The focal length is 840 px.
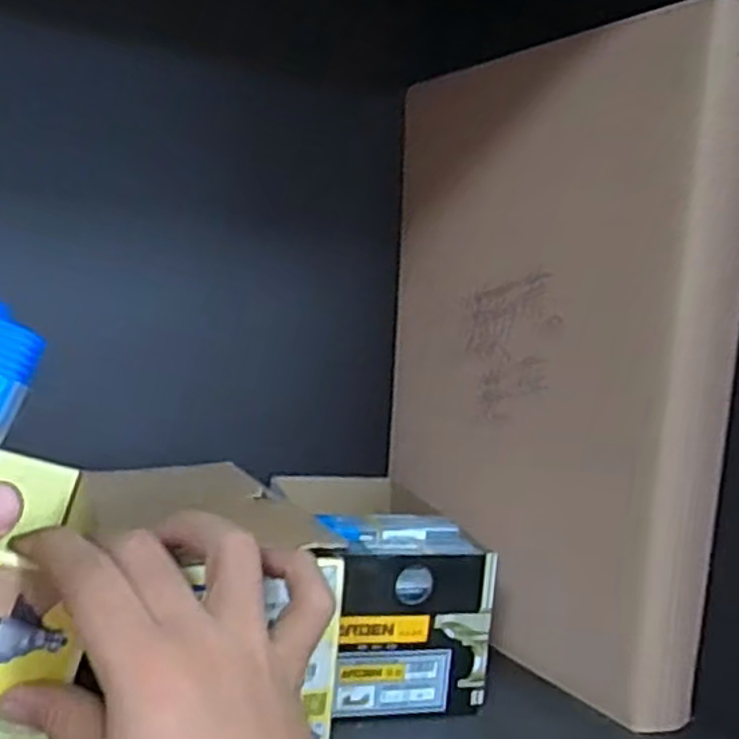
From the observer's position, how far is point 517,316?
0.538 metres

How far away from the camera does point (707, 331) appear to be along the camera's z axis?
449mm

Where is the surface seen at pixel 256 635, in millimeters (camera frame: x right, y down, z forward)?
(-45, 105, 328)

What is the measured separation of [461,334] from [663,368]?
0.564 ft

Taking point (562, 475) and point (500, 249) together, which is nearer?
point (562, 475)

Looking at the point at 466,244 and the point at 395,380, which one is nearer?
the point at 466,244

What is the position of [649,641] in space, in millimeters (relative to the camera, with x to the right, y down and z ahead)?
(154, 150, 458)

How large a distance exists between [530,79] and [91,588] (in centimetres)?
39.2

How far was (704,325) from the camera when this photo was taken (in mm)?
447

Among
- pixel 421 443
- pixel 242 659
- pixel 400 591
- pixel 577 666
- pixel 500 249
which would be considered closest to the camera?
pixel 242 659

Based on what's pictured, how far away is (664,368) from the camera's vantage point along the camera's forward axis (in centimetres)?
44.3

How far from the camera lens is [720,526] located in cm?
46.4

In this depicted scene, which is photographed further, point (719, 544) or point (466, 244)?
point (466, 244)

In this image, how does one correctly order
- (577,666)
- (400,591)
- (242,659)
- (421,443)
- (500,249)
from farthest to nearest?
(421,443) > (500,249) > (577,666) > (400,591) > (242,659)

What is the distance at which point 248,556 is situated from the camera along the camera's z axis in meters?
0.334

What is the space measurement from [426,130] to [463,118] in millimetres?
43

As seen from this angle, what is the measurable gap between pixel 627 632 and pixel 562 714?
6.7 cm

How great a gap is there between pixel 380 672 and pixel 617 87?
1.122 ft

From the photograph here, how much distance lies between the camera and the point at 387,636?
442 millimetres

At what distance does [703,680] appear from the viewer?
47.1 centimetres

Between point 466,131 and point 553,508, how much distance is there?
0.258 m

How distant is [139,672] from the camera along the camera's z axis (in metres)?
0.288

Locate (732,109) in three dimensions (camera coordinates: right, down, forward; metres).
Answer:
(0.184, -0.131, 0.436)
